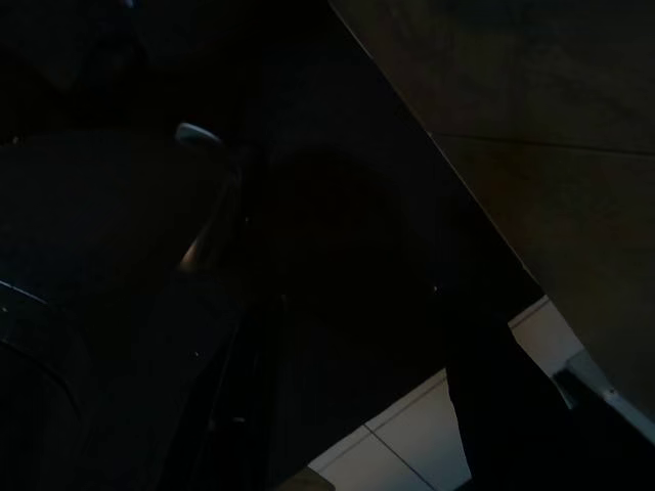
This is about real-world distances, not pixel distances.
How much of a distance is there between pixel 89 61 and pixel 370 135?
1.271 ft

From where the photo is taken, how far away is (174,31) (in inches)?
21.61

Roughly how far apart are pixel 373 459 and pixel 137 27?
2.656 ft

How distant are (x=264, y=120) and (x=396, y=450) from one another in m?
0.635

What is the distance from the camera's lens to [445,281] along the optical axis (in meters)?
0.671

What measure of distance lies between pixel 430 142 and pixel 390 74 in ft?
0.421

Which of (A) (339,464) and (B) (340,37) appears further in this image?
(A) (339,464)

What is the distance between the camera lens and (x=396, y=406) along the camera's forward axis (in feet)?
2.439

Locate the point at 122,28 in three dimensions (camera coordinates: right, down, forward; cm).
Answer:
(-26.9, -27.6, 54.0)

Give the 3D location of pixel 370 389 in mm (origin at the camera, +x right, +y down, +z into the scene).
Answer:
(75, 264, 728)

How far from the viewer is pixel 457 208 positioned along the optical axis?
2.112 feet

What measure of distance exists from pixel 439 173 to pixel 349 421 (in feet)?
1.523

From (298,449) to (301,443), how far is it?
0.050ft

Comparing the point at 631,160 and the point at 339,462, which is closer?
the point at 631,160

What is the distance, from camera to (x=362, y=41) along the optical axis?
52.2 centimetres

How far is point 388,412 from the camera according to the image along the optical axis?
746 millimetres

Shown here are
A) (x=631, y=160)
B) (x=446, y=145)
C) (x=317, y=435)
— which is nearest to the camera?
(x=631, y=160)

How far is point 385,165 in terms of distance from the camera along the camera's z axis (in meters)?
0.610

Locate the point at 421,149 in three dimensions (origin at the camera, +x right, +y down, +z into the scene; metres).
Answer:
(0.137, -0.132, 0.610)

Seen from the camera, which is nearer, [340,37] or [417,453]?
[340,37]

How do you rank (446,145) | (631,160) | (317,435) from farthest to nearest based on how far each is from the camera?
(317,435) → (446,145) → (631,160)

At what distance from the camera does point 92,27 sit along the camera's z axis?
0.532 meters

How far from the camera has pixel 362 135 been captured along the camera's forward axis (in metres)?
0.597
